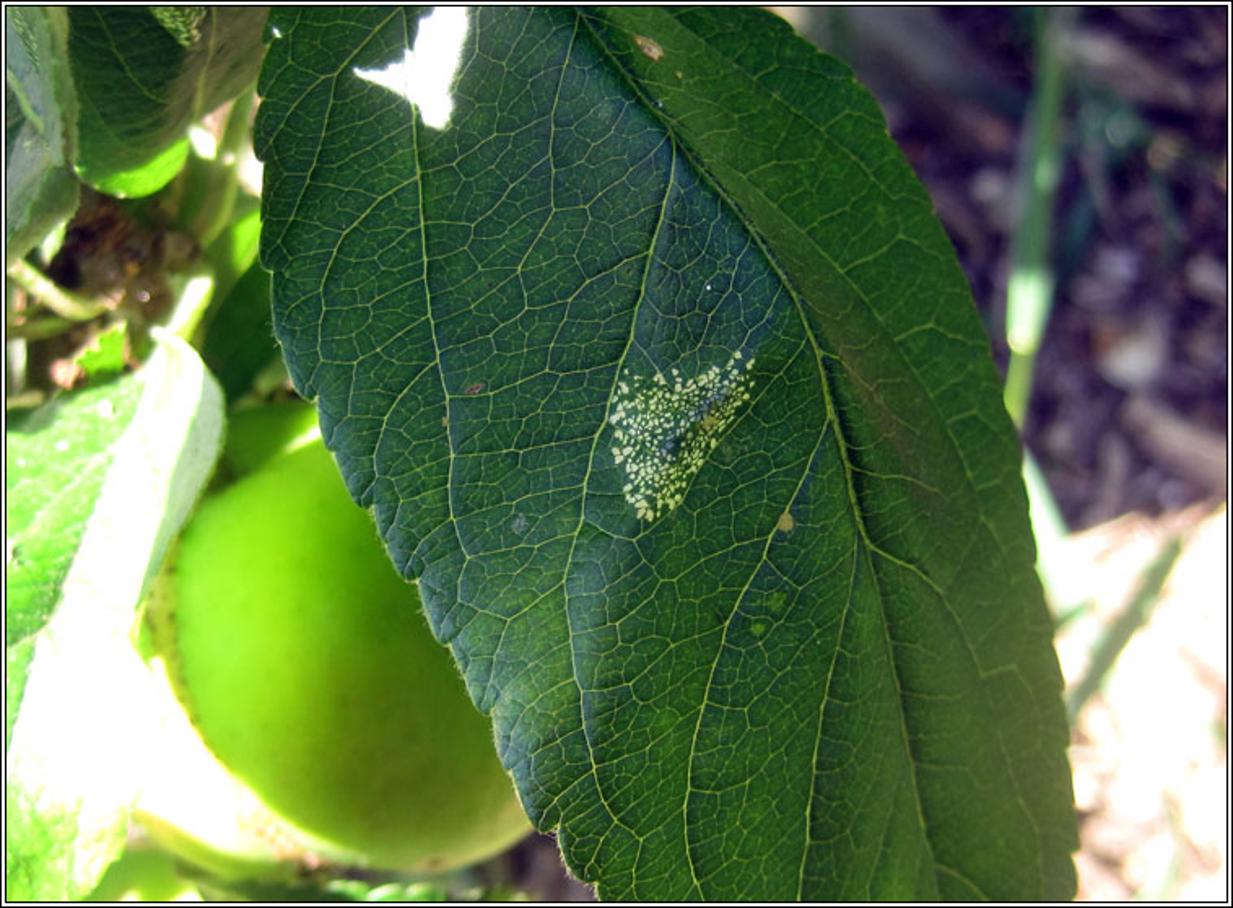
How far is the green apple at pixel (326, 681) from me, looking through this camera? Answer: I'd say 16.6 centimetres.
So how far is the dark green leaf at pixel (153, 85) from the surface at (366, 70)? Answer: Just about 2.0 centimetres.
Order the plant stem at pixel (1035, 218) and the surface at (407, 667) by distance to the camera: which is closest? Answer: The surface at (407, 667).
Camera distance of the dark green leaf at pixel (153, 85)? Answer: I'd estimate 15.0 centimetres.
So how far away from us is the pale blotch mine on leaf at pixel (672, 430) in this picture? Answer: About 14.6 centimetres.
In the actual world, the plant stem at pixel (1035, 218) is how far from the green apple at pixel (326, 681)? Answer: I get 22.0 centimetres.
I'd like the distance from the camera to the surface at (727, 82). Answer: Maybe 15.3 centimetres.
